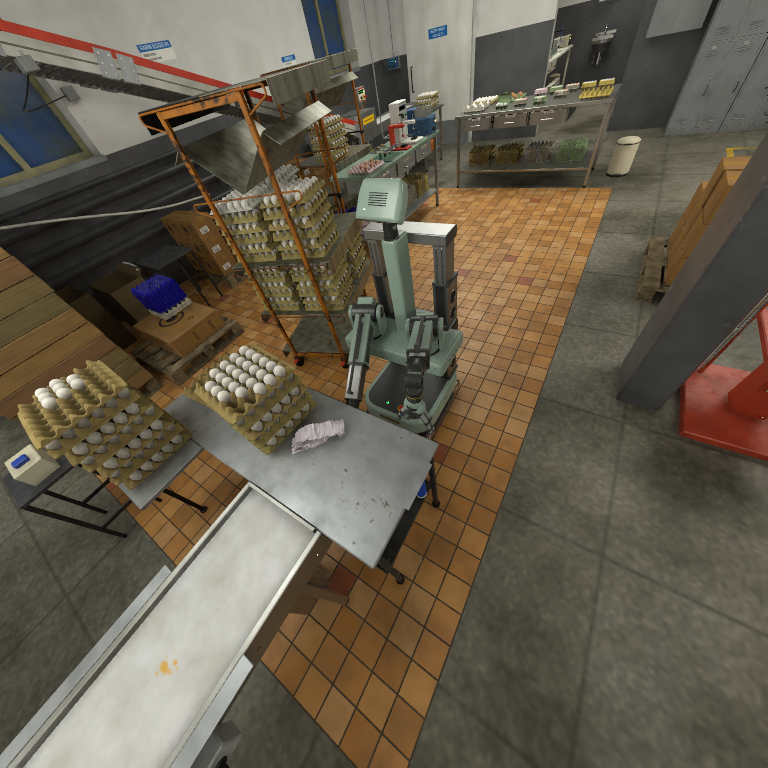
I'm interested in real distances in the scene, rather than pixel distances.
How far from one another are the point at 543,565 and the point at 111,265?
5045 mm

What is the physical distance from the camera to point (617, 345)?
211.5 cm

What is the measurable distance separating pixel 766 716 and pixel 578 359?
171.3 centimetres

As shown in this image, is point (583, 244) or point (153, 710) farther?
point (583, 244)

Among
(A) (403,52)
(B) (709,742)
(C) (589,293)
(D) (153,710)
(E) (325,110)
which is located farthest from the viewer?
(A) (403,52)

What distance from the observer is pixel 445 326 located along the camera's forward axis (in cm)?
154.2

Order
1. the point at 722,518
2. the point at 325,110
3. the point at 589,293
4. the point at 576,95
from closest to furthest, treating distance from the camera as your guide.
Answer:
the point at 722,518, the point at 325,110, the point at 589,293, the point at 576,95

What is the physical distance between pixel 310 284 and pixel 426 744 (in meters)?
2.268

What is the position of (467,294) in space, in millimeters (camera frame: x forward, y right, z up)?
(2813, 802, 860)

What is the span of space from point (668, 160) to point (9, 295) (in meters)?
6.901

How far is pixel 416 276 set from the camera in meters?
3.178

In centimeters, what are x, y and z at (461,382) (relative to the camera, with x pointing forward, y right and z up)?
(215.0, 56.9, 1.1)

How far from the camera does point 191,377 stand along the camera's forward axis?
9.017ft

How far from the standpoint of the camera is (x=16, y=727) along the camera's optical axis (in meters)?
1.341

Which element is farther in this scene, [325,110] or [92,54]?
[92,54]

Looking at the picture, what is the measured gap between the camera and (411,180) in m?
3.894

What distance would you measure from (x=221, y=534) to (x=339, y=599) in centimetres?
62.7

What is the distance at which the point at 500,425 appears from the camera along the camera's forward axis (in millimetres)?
1874

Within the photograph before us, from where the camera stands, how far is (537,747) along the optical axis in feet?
3.438

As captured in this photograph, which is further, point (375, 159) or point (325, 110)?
point (375, 159)

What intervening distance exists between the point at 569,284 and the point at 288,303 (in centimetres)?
244.0

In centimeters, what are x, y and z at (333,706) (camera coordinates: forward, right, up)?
(120.3, -20.7, -132.5)

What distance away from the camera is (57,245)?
2.989m
